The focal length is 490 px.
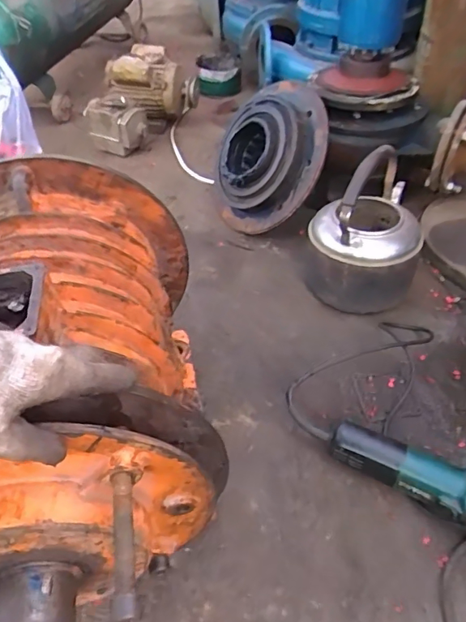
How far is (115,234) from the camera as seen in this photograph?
65.4 centimetres

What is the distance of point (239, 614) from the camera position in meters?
0.601

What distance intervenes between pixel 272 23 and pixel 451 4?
2.240ft

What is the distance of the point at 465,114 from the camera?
0.950 meters

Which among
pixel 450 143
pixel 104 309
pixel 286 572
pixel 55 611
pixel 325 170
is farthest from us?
pixel 325 170

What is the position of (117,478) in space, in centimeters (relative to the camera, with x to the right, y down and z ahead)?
(-9.7, 14.1, 41.0)

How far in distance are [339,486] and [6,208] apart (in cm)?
60.7

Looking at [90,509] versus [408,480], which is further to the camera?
[408,480]

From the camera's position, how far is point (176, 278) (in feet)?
2.670

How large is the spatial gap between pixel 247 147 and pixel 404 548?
0.872m

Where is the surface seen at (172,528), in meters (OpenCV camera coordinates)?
(-0.067, 0.239, 0.537)

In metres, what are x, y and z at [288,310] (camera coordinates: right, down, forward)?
(0.107, -0.002, 0.950)

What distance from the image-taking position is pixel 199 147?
1.475m

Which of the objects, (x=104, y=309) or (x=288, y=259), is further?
(x=288, y=259)

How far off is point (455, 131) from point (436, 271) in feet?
0.905

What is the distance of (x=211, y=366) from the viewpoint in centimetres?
86.9

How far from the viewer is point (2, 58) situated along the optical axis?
125.4 centimetres

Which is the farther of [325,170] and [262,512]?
[325,170]

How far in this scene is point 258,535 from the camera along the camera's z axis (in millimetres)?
671

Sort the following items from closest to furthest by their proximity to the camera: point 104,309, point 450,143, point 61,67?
point 104,309 < point 450,143 < point 61,67

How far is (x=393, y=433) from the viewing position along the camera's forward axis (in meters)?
0.760

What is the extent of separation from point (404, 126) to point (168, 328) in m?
0.676

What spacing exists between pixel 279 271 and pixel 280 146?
0.260 meters
